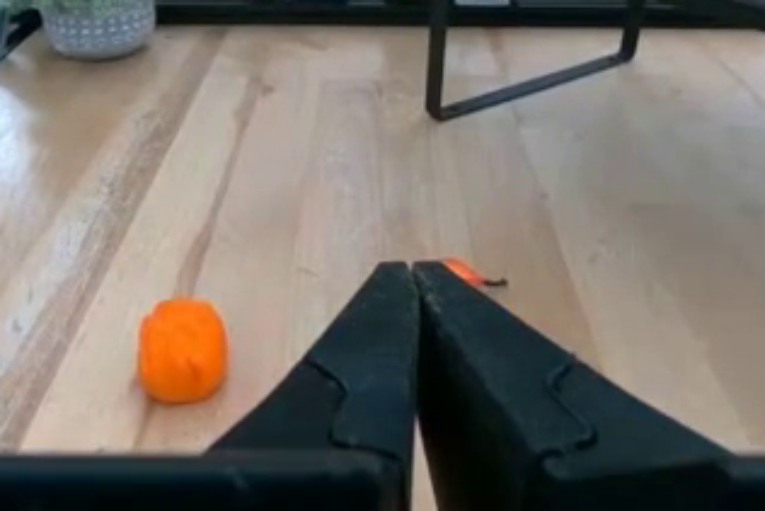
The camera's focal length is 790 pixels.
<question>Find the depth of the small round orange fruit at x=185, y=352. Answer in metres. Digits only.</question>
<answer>0.310</answer>
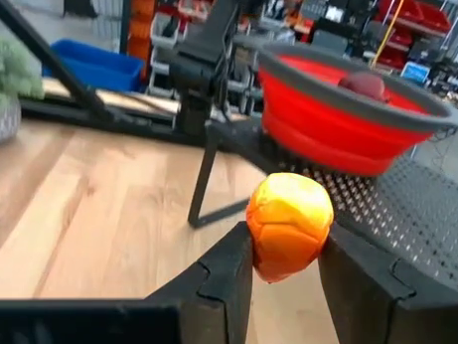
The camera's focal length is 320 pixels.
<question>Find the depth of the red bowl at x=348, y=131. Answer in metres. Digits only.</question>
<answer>0.254</answer>
